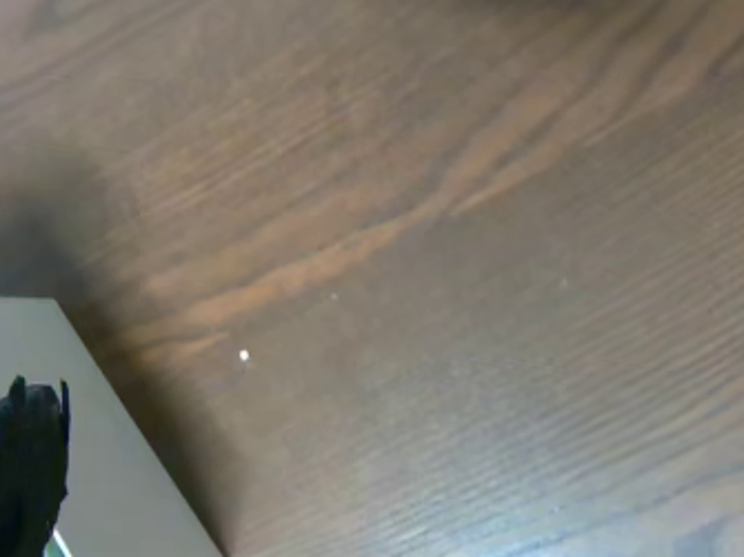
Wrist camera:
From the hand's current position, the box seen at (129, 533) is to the left.
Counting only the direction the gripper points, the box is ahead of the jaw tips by 0.166 meters.
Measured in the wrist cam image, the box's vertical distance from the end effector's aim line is 0.219 meters down.
